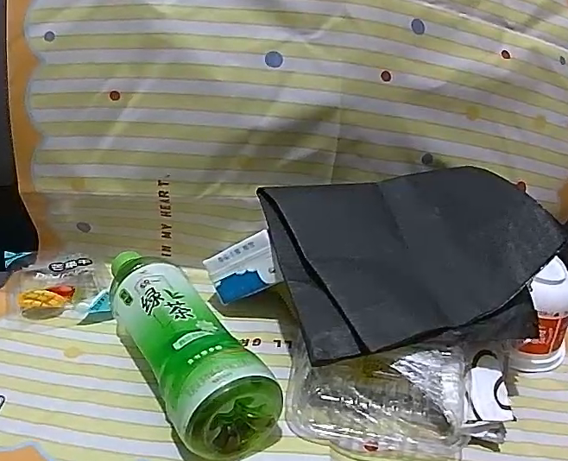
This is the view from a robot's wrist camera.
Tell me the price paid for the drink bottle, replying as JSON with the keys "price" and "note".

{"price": null, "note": "The photo doesn't show what was paid for the bottle, so I can't tell."}

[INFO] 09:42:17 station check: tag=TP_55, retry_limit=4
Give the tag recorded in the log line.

The tag recorded in the log line is TP_55.

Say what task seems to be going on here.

It looks like sorting or picking up used packaging and other litter, though no action is actually visible.

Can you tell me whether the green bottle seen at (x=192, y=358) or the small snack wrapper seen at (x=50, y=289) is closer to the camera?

the green bottle

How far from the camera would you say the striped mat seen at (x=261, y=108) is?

0.453 m

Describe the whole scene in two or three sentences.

A green tea bottle lies on a yellow-and-white striped cloth with colourful dots, next to a clear wrapper with a picture of fruit on it. To the right is a pile with a folded black sheet or bag on top of a clear plastic container, a blue-and-white packet and a white and red cup. The striped cloth also rises up behind the items as a backdrop.

